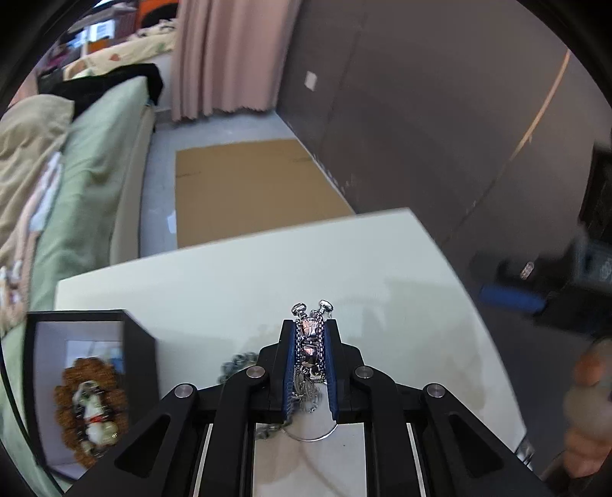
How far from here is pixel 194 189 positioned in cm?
83.0

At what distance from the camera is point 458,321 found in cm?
21.4

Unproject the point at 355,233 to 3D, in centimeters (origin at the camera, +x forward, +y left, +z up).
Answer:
(24.9, -5.1, 3.5)

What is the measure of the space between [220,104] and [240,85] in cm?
17.8

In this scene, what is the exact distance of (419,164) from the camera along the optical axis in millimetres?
599

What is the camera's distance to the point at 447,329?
20.6 centimetres

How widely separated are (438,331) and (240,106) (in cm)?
159.2

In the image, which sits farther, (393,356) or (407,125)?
(407,125)

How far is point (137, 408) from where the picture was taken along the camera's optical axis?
0.272 feet

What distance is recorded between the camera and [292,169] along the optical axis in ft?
3.326

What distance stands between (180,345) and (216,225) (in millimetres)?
675

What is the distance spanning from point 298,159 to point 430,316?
1.048 m

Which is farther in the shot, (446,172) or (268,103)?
(268,103)

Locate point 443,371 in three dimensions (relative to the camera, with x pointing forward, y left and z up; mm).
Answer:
(181, -128, -100)

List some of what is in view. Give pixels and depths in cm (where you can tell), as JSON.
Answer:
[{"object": "black open jewelry box", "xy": [92, 386]}, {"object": "tangled silver chain necklace", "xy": [312, 337]}, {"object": "white table", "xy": [268, 275], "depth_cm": 20.0}]

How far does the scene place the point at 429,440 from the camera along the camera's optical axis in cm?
4.8

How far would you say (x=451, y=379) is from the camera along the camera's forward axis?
0.177 meters

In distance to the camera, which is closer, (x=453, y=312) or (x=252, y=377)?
(x=252, y=377)
